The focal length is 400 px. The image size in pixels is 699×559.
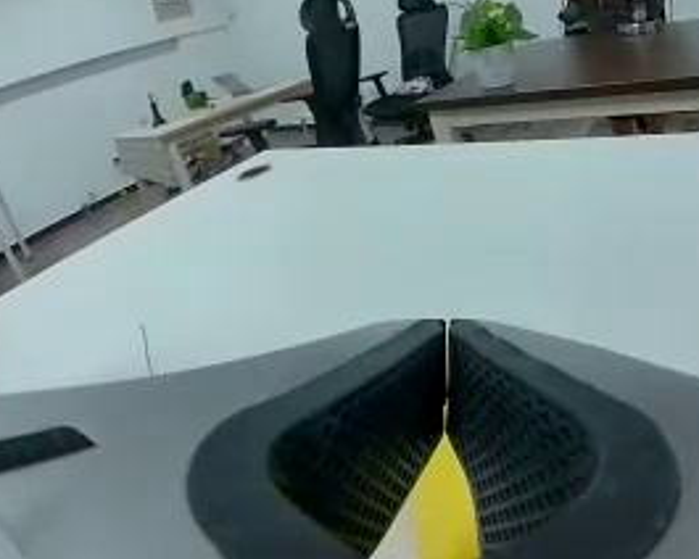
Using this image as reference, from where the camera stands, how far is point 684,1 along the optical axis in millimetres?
1375

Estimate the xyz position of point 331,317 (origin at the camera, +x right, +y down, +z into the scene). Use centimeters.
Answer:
(-1.5, 3.1, 34.3)

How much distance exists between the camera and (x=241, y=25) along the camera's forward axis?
4.313 meters

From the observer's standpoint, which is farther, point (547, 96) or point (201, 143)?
point (201, 143)

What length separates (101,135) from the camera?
3.999 metres

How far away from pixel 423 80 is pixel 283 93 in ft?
3.254

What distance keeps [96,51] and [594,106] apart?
191.17 inches

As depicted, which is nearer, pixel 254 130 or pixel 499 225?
pixel 499 225

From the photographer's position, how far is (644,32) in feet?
2.695

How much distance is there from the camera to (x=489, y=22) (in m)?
0.698

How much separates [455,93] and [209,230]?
651 mm

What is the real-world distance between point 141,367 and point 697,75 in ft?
2.896

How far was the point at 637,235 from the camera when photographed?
27.0cm

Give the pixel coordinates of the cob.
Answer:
(439,520)

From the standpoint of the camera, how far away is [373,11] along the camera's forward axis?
2961mm

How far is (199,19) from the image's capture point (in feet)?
13.878

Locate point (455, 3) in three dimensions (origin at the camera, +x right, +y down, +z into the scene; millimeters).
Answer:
(738, -2045, 2428)
